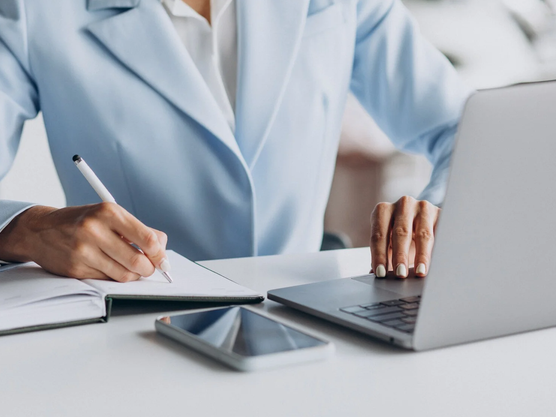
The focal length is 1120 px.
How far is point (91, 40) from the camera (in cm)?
117.6
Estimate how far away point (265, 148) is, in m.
1.232
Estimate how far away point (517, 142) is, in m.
0.702
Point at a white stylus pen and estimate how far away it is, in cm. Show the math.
Position in the image: (111, 199)
Edges: (73, 156), (172, 281)
Size in pixels = sqrt((172 - 73)**2 + (281 - 156)**2) = 159 px
True size ~ 12.8 cm
Depth = focal length * true size / size in pixels = 1120 * 12.8 / 159 = 90.2 cm
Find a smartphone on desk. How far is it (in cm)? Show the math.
Position in the image: (243, 337)
Edges: (154, 322), (331, 352)
Size in pixels = sqrt((331 - 154)**2 + (352 - 322)**2) = 180 px
True size ~ 11.8 cm
Depth = focal length * true size / size in pixels = 1120 * 11.8 / 180 = 73.4 cm
